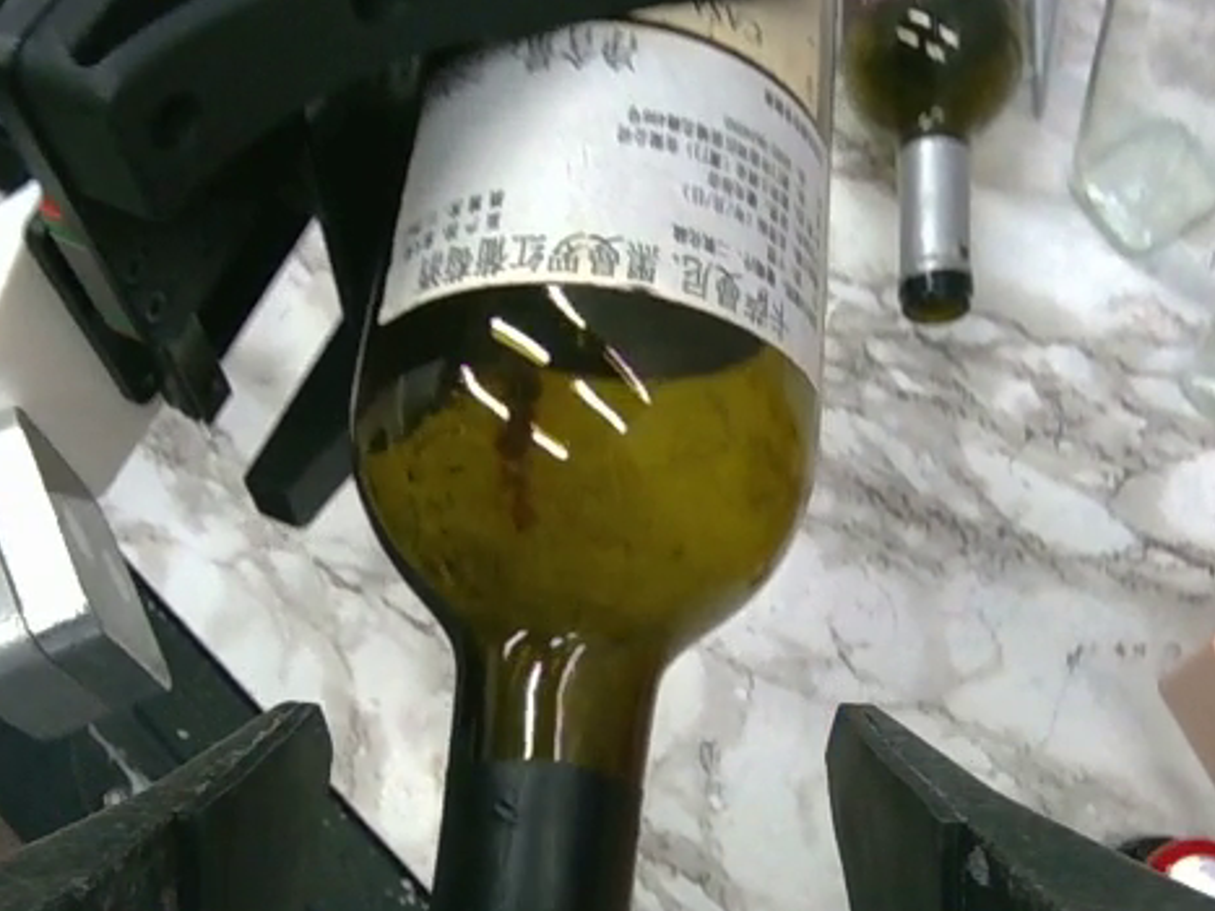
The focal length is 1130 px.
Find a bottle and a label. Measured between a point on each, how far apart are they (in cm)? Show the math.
Bottle: pixel (589, 365), depth ≈ 15.1 cm
Label: pixel (620, 165), depth ≈ 15.6 cm
Difference in the image plane ≈ 2.9 cm
Depth difference = 15.6 - 15.1 = 0.5 cm
Total distance = √(difference in the image plane² + depth difference²) = √(2.9² + 0.5²) = 2.9 cm
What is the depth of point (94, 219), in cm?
15.1
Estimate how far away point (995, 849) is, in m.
0.093
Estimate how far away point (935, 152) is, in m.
0.445
